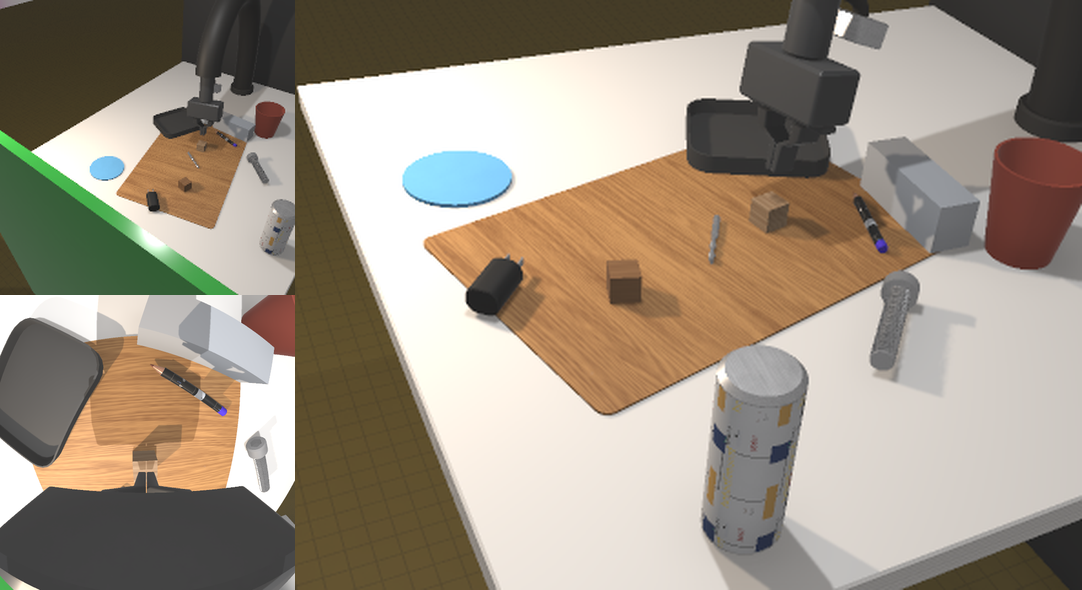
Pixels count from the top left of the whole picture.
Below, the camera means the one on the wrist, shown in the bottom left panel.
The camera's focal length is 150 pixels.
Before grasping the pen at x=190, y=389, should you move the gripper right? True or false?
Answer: true
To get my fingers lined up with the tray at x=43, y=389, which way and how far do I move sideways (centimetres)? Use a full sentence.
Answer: Lining my fingers up with the tray at x=43, y=389 takes a sideways move of 11.2 centimetres to the left.
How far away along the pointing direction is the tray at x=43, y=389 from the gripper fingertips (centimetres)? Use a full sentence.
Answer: To be level with the tray at x=43, y=389, the gripper must still advance 2.7 centimetres.
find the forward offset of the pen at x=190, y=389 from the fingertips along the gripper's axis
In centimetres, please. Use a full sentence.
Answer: The approach-axis offset between the TCP and the pen at x=190, y=389 is 3.5 centimetres.
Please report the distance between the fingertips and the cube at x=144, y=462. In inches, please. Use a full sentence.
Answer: The gap from the gripper tips to the cube at x=144, y=462 is around 1.2 inches.
